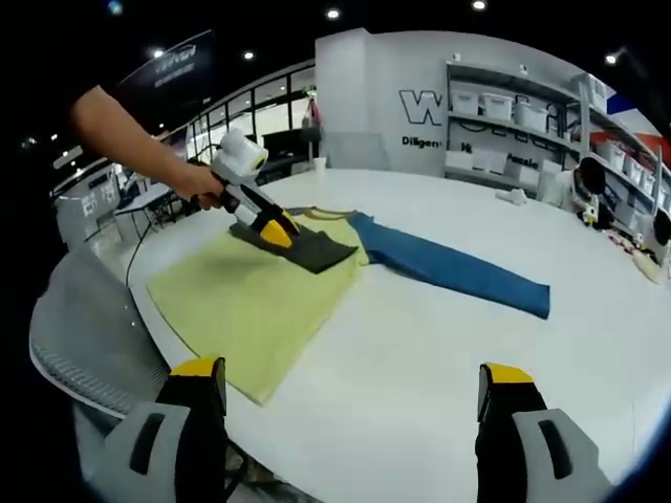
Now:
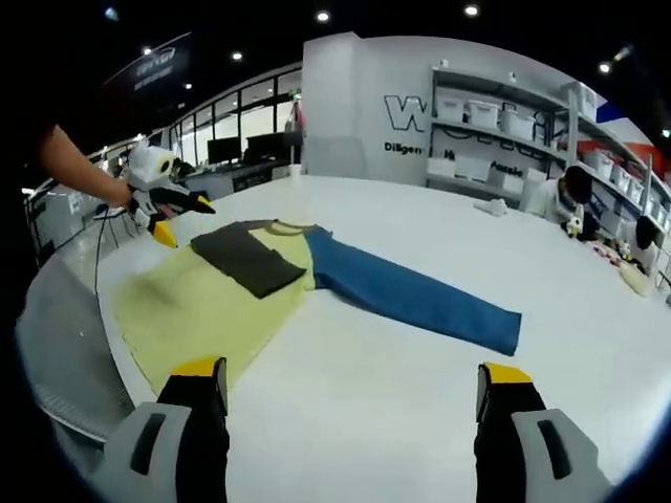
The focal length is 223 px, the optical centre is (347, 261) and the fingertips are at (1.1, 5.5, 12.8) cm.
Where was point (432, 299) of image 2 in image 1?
[474, 273]
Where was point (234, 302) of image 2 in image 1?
[289, 278]
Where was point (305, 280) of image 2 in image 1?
[358, 256]
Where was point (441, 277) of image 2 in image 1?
[477, 254]
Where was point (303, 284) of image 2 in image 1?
[357, 260]
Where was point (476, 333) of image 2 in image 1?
[514, 300]
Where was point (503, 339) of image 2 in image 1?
[537, 305]
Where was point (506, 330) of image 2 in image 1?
[538, 298]
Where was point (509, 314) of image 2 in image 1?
[539, 286]
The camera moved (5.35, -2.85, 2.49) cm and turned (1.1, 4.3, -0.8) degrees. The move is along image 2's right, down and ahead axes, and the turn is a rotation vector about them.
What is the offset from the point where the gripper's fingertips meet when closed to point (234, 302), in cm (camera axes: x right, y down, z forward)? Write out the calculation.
Same point in image 1: (289, 278)
Lens distortion: too large to triangulate
Depth ≈ 28.1 cm
Right of the camera ≈ -16.0 cm
Down from the camera ≈ 5.7 cm
From the fingertips = (right, down, depth) − fingertips = (-16.0, 5.7, 28.1) − (1.1, 5.5, 12.8) = (-17.1, 0.2, 15.3) cm
If I closed now, would that point be between the fingertips? no
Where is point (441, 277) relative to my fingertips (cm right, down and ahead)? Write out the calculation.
Same point in image 1: (477, 254)
Lens distortion: too large to triangulate
Depth ≈ 34.3 cm
Right of the camera ≈ 15.5 cm
Down from the camera ≈ 2.5 cm
From the fingertips = (right, down, depth) − fingertips = (15.5, 2.5, 34.3) − (1.1, 5.5, 12.8) = (14.4, -3.0, 21.5) cm
If I closed now, would that point be between the fingertips? no
